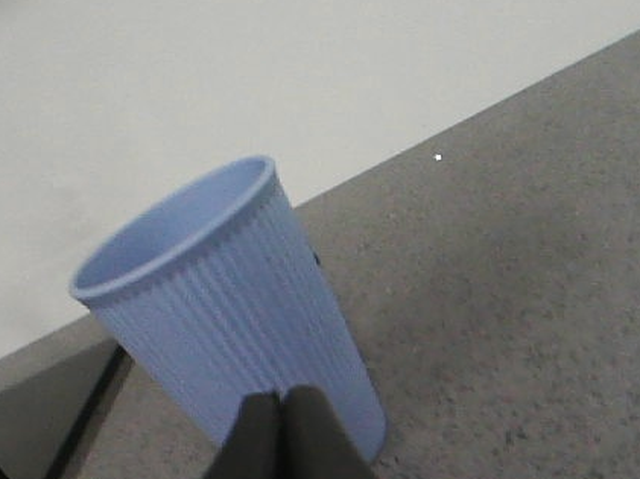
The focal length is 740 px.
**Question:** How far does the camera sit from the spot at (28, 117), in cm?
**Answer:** 56.7 centimetres

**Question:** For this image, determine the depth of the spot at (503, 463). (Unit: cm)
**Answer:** 23.4 centimetres

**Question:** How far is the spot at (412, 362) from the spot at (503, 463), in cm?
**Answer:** 7.9 centimetres

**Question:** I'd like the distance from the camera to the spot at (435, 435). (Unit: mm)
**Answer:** 261 millimetres

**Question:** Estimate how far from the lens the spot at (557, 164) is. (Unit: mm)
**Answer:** 404 millimetres

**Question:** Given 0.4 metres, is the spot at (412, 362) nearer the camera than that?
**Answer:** yes

